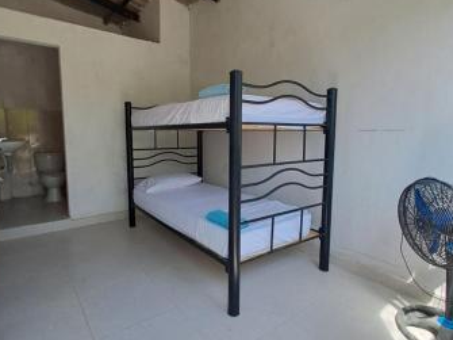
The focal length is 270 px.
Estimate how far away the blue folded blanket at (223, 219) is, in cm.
195.0
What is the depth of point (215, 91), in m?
2.069
